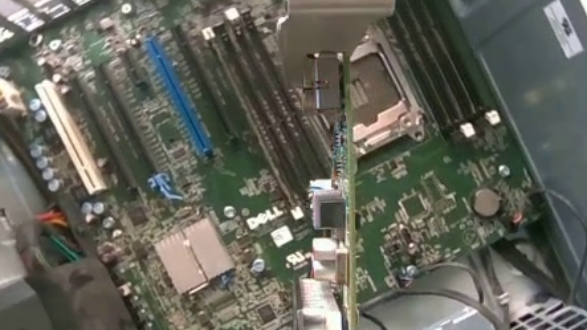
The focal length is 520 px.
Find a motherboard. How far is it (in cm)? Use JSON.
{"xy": [168, 125], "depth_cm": 37.8}
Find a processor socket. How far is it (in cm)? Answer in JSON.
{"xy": [386, 111], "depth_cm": 37.8}
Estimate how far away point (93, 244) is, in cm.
37.2
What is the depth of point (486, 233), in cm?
38.6
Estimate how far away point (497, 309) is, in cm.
39.9
